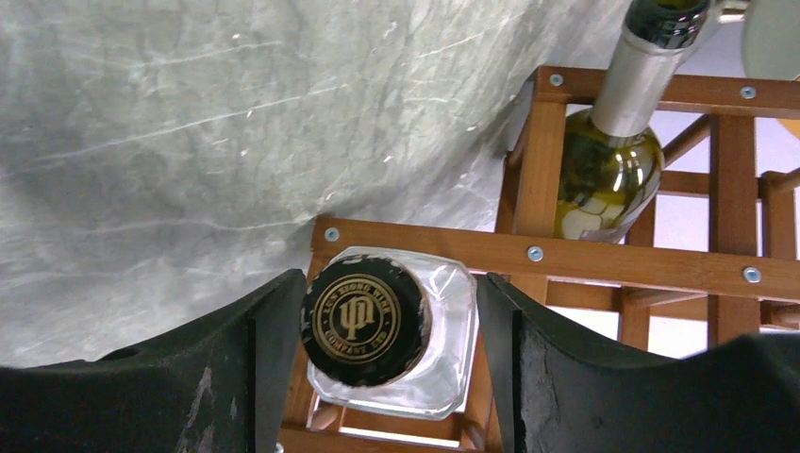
**Question:** Rotating the image by a full turn, which half holds the wine bottle @ [612, 160], right or left?
**Answer:** right

**Question:** Where would you grab the wine rack @ [731, 288], its left or right side, to pull it out toward the nearest side edge of the image?
**Answer:** right

